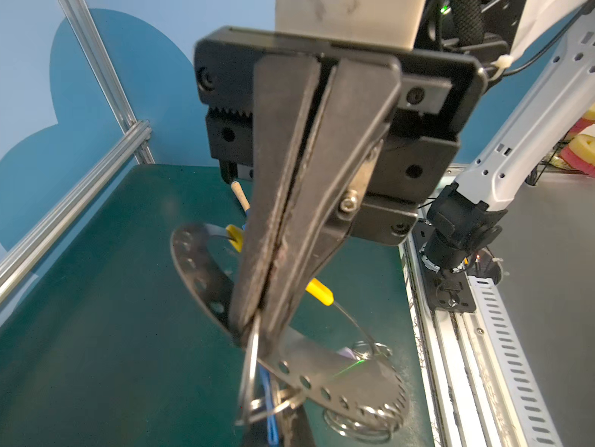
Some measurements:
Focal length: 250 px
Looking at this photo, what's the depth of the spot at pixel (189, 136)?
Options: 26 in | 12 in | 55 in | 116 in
26 in
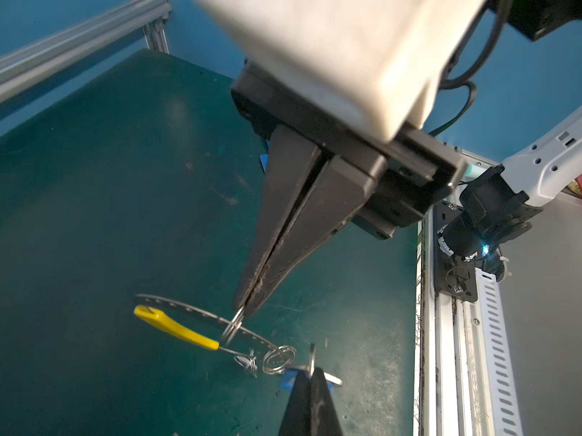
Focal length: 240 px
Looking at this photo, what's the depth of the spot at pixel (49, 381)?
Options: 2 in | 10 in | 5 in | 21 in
10 in
